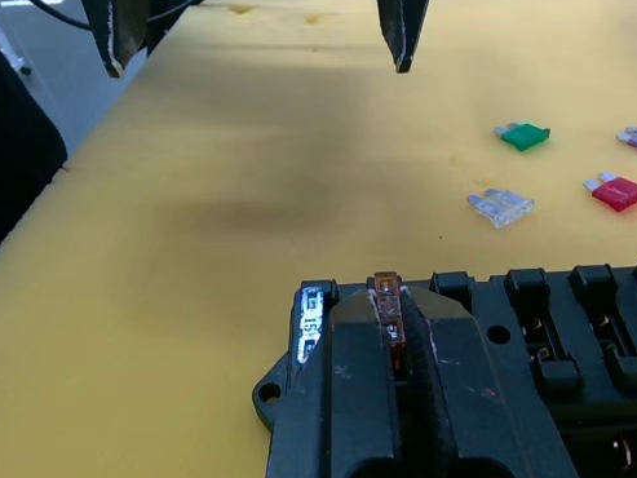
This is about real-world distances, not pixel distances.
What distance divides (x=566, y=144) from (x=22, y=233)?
22.8 cm

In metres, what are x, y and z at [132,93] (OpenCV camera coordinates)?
(-0.099, -0.078, 0.278)

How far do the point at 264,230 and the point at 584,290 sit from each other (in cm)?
10.7

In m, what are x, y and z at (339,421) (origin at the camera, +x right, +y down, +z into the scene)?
(0.003, 0.022, 0.060)

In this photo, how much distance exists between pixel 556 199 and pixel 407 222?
6.3 cm

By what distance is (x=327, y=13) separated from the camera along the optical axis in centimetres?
36.1

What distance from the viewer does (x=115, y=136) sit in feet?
0.793

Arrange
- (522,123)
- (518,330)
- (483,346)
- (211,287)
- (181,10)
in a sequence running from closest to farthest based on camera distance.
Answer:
(483,346), (518,330), (211,287), (522,123), (181,10)

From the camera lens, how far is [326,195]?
0.653 feet

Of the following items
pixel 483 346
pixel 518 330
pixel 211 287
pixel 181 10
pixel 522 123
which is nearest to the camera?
pixel 483 346

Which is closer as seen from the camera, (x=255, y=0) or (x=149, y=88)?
(x=149, y=88)

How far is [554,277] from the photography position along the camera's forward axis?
0.124 m

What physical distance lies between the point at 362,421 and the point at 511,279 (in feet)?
0.241

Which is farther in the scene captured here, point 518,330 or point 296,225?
point 296,225

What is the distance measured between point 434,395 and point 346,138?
18.0 cm

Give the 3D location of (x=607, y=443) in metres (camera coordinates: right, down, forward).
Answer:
(0.063, 0.044, 0.104)

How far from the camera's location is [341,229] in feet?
0.603

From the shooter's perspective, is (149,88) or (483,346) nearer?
(483,346)

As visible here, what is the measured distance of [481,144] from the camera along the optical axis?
22.8cm

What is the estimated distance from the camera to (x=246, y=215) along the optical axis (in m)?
0.190

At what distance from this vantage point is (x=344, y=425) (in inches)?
2.36

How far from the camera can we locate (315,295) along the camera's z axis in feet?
0.400
